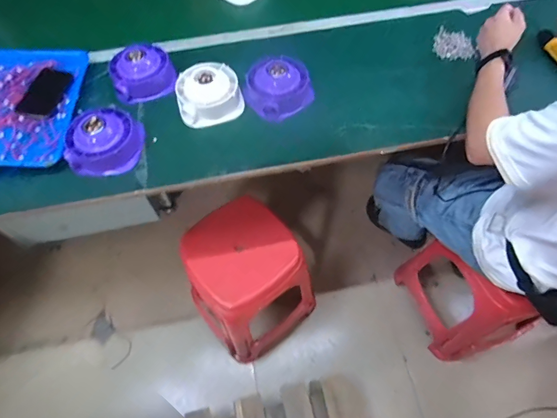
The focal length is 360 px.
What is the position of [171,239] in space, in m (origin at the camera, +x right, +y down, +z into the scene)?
(-0.422, 0.118, 1.428)

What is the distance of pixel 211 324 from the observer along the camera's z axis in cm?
112.1

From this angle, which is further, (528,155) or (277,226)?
(277,226)

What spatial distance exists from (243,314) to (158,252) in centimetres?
64.9

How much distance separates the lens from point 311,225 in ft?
4.577

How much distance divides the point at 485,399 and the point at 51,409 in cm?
132.4

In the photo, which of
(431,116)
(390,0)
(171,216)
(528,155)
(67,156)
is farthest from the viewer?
(171,216)

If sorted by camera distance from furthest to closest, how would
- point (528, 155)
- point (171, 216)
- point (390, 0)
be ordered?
1. point (171, 216)
2. point (390, 0)
3. point (528, 155)

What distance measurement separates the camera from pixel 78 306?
128.7 centimetres

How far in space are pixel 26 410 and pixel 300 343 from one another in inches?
34.17

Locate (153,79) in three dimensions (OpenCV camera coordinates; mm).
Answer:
(-271, -280, 787)

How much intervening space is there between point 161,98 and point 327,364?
3.072ft

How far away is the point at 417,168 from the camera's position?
968 mm

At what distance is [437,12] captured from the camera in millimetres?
907

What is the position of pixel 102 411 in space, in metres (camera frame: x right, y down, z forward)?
(-0.557, 0.641, 1.150)

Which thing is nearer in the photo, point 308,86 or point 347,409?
point 308,86

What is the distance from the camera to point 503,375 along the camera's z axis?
3.678 feet

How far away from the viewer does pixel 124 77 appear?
769 mm

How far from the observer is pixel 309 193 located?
1.418 m

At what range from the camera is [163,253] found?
1.414 m

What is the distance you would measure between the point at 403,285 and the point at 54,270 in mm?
1252

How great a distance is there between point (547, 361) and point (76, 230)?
5.335 feet

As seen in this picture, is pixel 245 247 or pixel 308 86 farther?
pixel 245 247
